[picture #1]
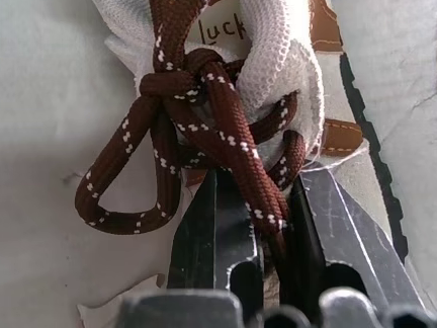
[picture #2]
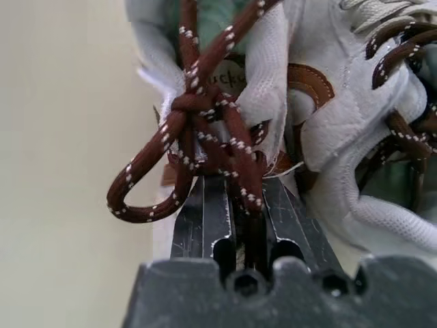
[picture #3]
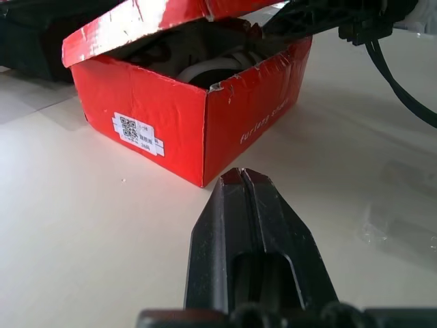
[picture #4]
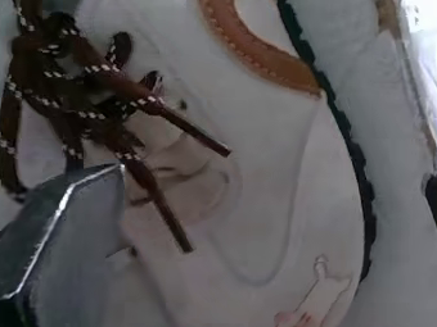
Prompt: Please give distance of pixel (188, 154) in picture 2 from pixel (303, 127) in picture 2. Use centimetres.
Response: 4.9

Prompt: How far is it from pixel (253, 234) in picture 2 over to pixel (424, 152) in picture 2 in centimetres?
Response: 6.7

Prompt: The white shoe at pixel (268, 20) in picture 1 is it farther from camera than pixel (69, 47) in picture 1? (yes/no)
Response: no

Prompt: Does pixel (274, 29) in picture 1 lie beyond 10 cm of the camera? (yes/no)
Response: no

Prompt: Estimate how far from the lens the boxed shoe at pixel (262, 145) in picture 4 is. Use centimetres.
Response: 12.8

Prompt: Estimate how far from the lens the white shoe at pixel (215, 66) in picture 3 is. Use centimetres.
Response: 23.6

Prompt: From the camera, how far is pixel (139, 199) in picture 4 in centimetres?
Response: 12.5

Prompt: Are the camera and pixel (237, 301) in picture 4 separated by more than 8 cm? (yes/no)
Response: yes

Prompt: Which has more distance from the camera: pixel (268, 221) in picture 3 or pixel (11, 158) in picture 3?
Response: pixel (11, 158) in picture 3

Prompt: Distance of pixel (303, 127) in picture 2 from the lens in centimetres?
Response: 10.0

